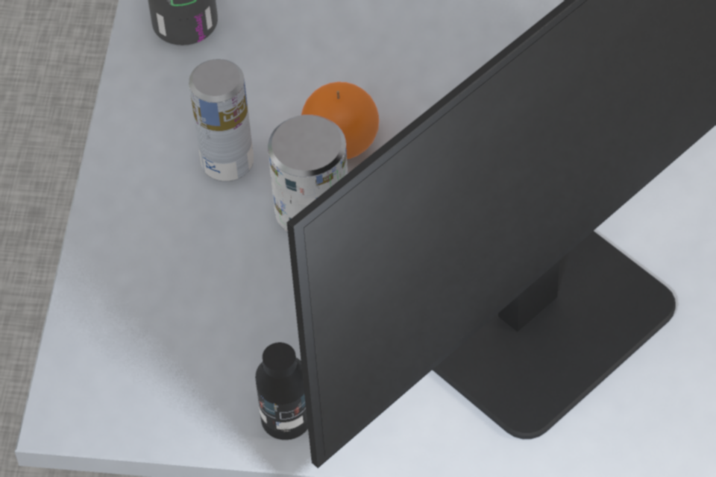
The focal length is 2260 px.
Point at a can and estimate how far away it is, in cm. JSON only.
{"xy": [221, 119], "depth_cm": 216.6}
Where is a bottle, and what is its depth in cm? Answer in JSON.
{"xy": [281, 393], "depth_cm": 201.5}
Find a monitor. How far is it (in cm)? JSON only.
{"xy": [503, 226], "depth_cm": 193.2}
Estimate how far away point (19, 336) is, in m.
3.202
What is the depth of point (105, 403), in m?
2.108
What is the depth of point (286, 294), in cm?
217.1
